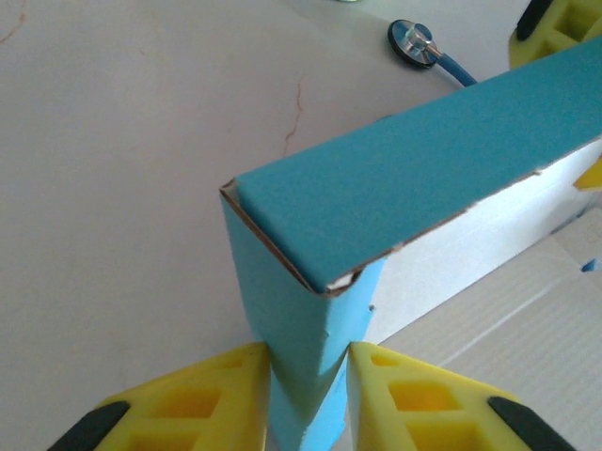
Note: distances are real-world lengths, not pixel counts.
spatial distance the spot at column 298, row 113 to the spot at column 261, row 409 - 18.9 cm.
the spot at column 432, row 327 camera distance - 19.5 cm.
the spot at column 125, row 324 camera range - 16.2 cm.
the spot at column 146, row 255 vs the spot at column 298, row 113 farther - The spot at column 298, row 113.
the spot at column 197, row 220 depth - 19.0 cm.
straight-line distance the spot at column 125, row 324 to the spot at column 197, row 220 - 5.9 cm.
